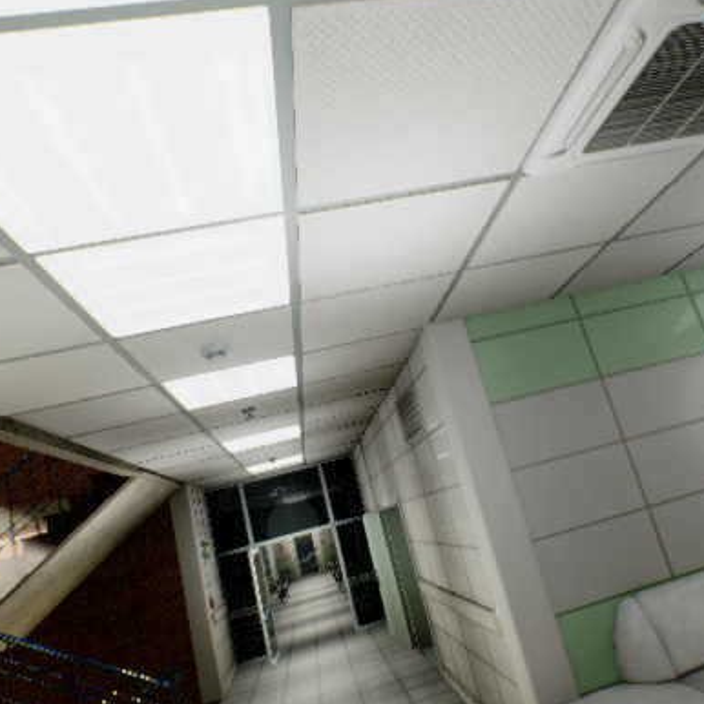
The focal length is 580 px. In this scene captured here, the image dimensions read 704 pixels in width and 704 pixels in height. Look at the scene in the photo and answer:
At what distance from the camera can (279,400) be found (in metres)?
5.59

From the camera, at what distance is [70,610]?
910 centimetres

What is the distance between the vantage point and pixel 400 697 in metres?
6.63

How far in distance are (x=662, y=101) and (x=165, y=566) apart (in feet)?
30.8

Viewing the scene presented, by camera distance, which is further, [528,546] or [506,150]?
[528,546]

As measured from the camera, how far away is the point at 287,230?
8.29 ft

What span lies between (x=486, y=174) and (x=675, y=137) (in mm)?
812

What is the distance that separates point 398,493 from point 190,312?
4.98 meters

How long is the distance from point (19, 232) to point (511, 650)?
12.6 feet

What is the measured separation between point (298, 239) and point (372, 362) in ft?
8.31

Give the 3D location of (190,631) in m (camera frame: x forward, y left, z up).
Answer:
(9.11, 2.47, -4.33)

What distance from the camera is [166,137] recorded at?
1788 millimetres

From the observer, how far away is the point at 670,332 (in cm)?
455

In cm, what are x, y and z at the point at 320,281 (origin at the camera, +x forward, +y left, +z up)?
(310, 16, 37)

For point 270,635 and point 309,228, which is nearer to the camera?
point 309,228

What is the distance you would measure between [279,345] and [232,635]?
8.91 m

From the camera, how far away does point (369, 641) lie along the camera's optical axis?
32.7 feet

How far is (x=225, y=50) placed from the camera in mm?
1525

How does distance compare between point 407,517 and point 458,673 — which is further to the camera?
point 407,517

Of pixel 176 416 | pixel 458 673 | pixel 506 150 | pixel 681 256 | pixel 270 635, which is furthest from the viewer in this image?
pixel 270 635

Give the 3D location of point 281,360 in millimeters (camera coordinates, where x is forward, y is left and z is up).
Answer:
(4323, 505, -62)

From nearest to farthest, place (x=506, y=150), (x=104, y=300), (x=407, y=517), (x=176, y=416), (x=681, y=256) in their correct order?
1. (x=506, y=150)
2. (x=104, y=300)
3. (x=681, y=256)
4. (x=176, y=416)
5. (x=407, y=517)

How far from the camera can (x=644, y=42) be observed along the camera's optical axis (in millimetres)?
1779
